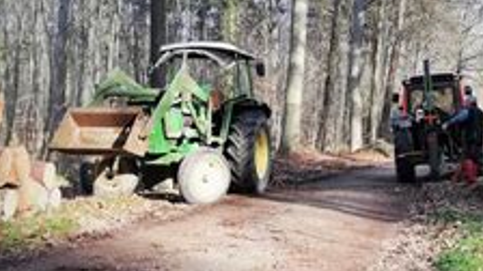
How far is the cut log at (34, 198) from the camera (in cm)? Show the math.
Endpoints: (32, 178), (32, 212)
True span ~ 28.9 cm
Apparent span = 212 - 178 = 34 px
Focal length ~ 690 px
Distance = focal length * true span / apparent span = 690 * 28.9 / 34 = 586.5 cm
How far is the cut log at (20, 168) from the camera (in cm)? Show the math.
Endpoints: (21, 145), (21, 185)
True span ~ 33.6 cm
Apparent span = 185 - 145 = 40 px
Distance = focal length * true span / apparent span = 690 * 33.6 / 40 = 579.6 cm
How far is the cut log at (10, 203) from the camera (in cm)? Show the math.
Endpoints: (9, 187), (9, 218)
True span ~ 25.4 cm
Apparent span = 218 - 187 = 31 px
Distance = focal length * true span / apparent span = 690 * 25.4 / 31 = 565.4 cm
